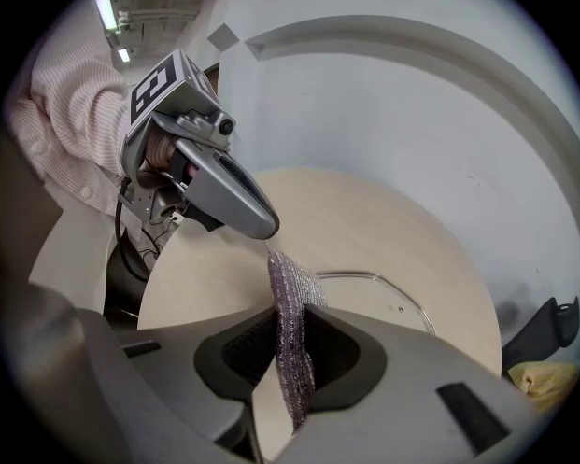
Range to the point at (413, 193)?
548 millimeters
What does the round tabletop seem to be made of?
Light wood or wood laminate
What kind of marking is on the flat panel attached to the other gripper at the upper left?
It has a black-and-white square marker pattern, like a fiducial tag.
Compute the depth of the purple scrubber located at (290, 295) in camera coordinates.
105 millimeters
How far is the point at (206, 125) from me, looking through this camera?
99 millimeters
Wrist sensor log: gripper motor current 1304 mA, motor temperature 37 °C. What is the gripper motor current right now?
1304 mA
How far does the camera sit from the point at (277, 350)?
90 millimeters
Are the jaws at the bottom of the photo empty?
No, they are holding a purplish, sparkly scrubbing pad.
